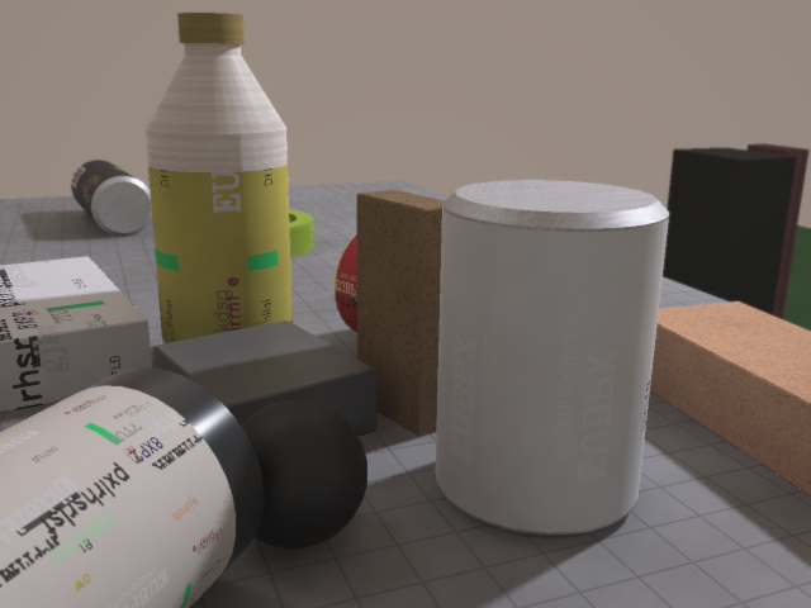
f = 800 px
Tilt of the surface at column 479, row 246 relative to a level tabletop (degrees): 90
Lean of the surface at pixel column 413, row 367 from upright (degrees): 0
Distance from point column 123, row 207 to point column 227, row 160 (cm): 36.9
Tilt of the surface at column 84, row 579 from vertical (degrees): 27
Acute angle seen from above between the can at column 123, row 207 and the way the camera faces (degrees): 29
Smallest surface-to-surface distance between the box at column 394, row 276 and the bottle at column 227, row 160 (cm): 5.7
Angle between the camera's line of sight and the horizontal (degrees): 17
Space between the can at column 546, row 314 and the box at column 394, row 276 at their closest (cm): 2.1
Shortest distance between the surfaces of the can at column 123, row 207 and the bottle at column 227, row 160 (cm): 29.3
